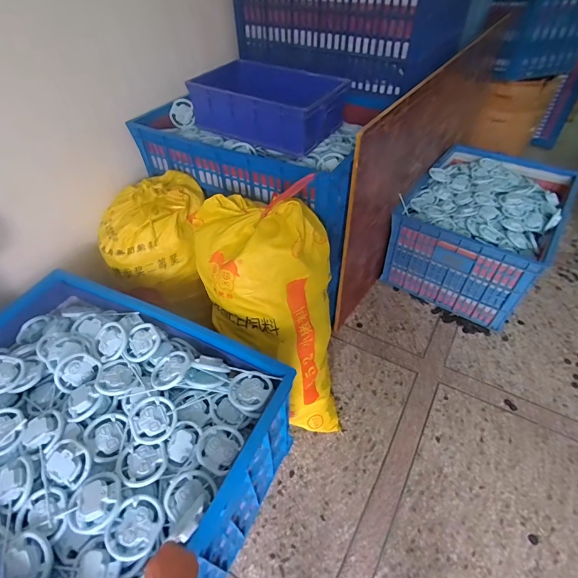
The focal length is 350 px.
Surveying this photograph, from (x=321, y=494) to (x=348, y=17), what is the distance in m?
1.760

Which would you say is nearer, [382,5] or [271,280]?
[271,280]

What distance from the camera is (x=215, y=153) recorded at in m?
1.226

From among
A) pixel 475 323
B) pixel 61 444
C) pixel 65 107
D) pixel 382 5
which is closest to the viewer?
pixel 61 444

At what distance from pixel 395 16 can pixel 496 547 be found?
71.11 inches

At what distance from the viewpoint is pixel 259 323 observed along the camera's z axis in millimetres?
1061

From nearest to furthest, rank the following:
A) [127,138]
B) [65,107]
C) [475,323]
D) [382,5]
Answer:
[382,5] → [65,107] → [127,138] → [475,323]

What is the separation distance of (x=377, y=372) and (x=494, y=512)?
0.649 m

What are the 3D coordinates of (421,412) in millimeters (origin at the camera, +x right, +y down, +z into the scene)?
(564, 529, 1512)

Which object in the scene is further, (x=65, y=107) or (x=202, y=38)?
(x=202, y=38)

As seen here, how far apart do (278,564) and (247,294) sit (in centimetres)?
91.9

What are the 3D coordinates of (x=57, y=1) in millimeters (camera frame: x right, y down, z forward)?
(-825, -1022, 1253)

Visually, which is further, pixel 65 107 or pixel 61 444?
pixel 65 107

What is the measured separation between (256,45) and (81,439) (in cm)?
164.7

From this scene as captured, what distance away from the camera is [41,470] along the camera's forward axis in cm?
76.9

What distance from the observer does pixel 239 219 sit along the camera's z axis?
1055 millimetres

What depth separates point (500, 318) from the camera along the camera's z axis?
170.5 cm

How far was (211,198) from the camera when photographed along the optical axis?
1.082 m

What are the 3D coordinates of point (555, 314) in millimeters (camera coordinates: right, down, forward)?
(1302, 126, 1755)

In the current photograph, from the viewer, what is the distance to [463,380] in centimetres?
159.6

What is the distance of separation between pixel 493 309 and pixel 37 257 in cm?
196.2

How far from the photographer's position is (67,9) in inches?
50.23

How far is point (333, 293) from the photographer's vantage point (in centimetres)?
157.3
